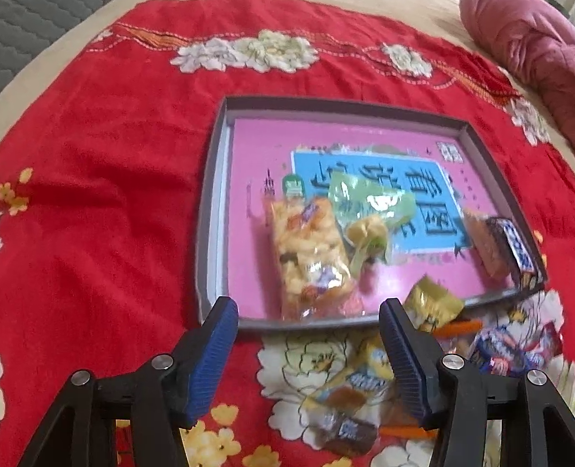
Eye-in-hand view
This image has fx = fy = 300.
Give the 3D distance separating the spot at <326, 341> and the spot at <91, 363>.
166 mm
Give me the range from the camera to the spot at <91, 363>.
157 mm
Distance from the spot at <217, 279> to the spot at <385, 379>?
131 mm
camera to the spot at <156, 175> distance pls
238 mm
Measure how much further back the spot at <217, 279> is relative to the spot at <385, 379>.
49 mm
